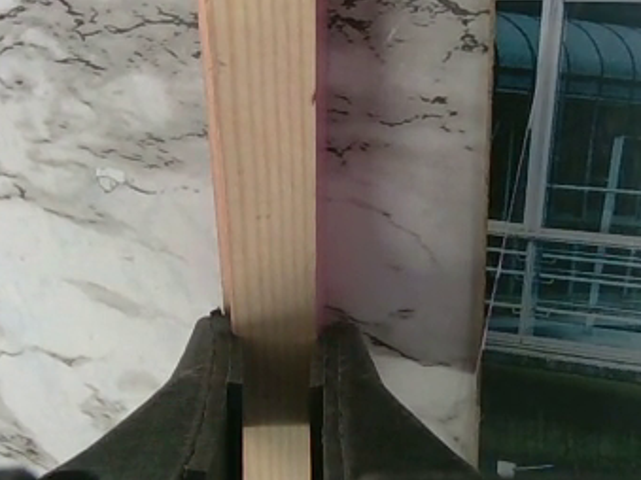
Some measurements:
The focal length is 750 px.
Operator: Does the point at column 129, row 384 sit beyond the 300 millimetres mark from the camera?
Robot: no
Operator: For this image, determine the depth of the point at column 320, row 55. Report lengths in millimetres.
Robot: about 112 millimetres
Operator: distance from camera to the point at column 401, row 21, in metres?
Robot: about 0.116 metres
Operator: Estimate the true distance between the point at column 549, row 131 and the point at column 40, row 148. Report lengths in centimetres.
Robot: about 10.3 centimetres
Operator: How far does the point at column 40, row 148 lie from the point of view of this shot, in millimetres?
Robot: about 156 millimetres
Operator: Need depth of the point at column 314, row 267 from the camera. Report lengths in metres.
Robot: about 0.125 metres
